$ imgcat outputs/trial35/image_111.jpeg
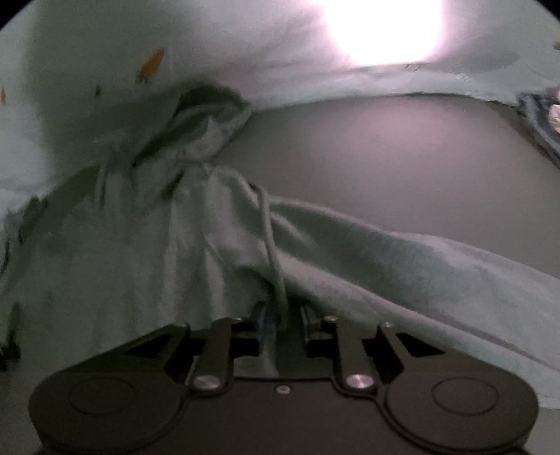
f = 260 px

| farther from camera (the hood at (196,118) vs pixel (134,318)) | The hood at (196,118) |
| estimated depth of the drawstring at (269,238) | 18.7 cm |
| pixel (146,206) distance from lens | 26.9 cm |
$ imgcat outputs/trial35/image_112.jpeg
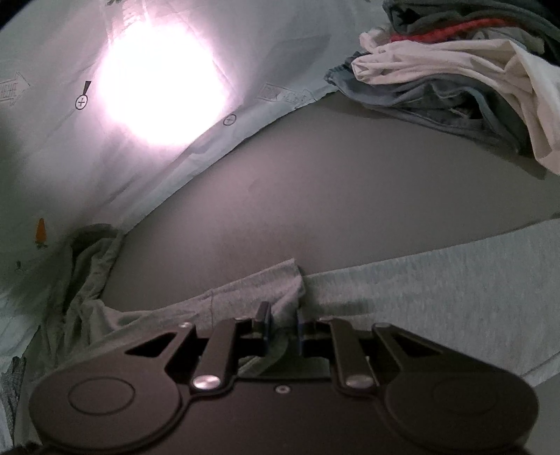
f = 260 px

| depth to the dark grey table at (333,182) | 26.9 cm |
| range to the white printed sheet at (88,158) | 32.9 cm |
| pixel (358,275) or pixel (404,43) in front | Pixel (358,275) |
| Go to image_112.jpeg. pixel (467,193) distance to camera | 18.1 cm |
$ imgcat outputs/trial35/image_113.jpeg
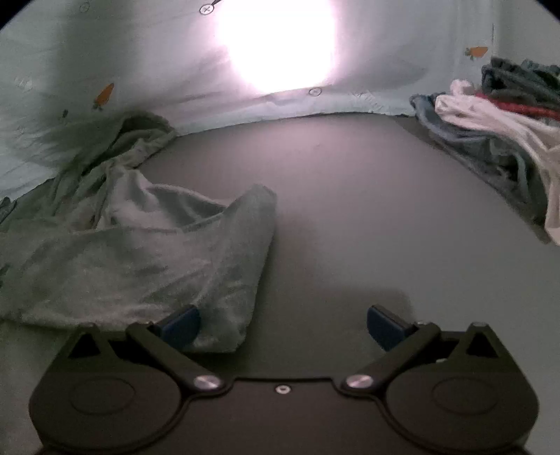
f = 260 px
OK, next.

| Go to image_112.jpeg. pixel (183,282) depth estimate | 26.6 cm |
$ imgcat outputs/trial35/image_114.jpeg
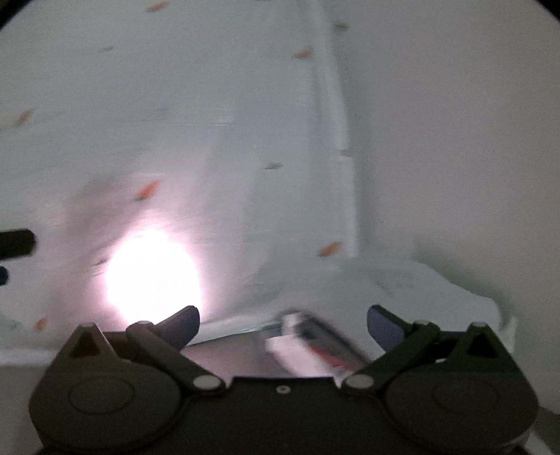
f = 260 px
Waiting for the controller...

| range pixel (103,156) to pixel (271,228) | 45.6 cm |
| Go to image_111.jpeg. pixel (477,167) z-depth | 24.0 cm |
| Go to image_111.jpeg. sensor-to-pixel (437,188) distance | 23.0 cm |
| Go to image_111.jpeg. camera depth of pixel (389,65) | 35.2 cm |
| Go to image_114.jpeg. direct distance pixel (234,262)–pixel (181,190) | 22.3 cm |
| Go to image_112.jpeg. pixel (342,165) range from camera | 28.2 cm |
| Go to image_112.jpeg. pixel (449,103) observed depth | 21.6 cm |
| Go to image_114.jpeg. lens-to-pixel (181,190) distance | 55.7 cm |
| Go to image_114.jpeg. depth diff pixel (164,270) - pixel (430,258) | 8.5 cm |
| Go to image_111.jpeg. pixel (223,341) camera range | 7.7 cm |
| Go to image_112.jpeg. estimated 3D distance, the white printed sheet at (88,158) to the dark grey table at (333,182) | 39.8 cm |
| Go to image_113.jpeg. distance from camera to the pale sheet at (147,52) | 33.8 cm |
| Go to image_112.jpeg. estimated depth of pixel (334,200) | 24.9 cm |
